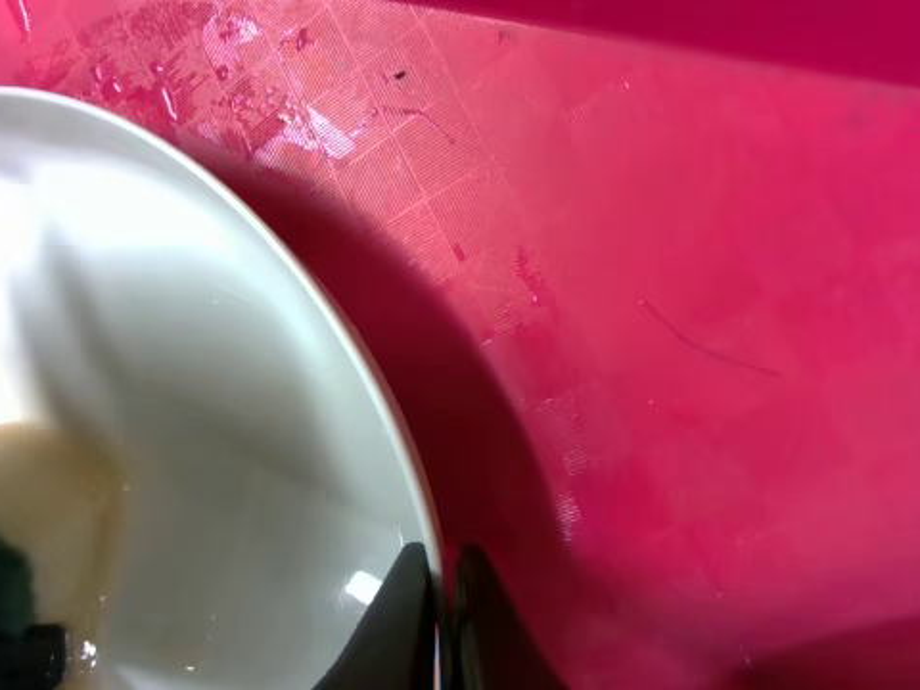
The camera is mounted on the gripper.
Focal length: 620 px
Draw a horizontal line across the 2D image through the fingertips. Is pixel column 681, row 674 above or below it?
below
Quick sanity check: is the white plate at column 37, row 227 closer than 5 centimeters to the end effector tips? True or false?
false
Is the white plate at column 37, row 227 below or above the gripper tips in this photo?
above
